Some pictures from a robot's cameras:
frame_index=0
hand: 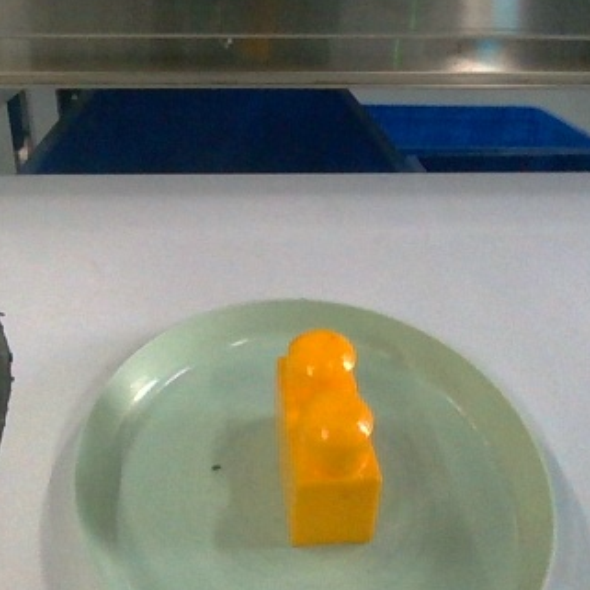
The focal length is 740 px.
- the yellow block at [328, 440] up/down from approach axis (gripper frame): 13 cm down
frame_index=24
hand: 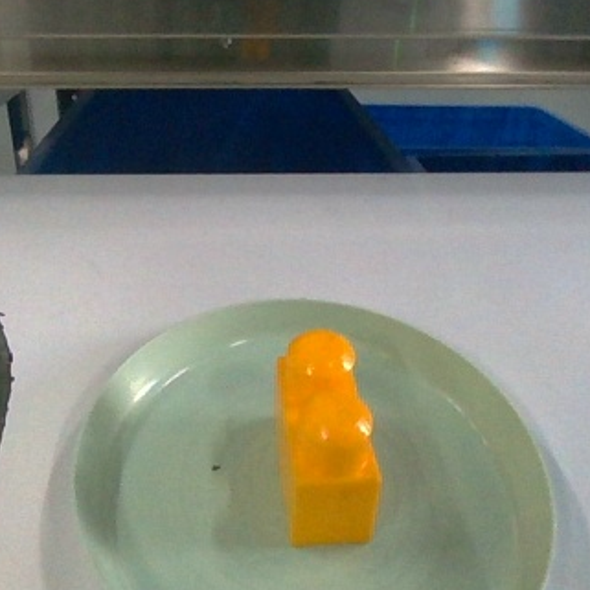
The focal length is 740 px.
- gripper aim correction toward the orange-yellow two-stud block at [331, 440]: 2 cm to the right; 13 cm down
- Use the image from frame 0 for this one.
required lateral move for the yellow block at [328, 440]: right
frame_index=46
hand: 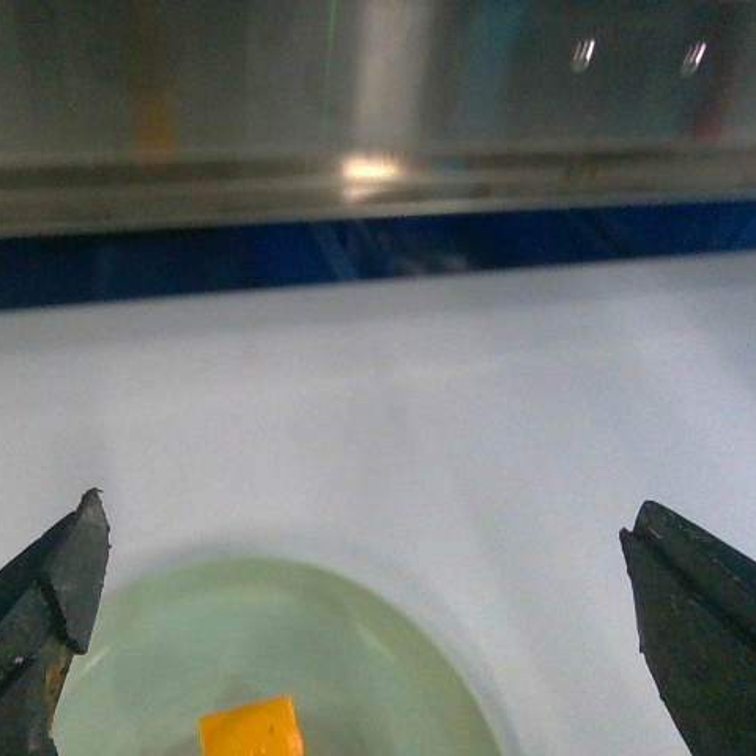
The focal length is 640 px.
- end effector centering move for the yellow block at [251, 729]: 2 cm to the left; 11 cm down
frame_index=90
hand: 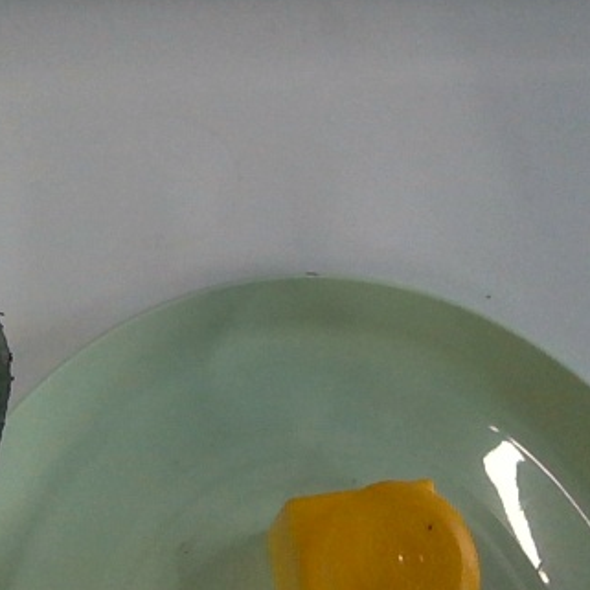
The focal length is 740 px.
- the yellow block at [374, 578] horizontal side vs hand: right
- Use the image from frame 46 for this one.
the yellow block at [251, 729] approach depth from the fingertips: 4 cm
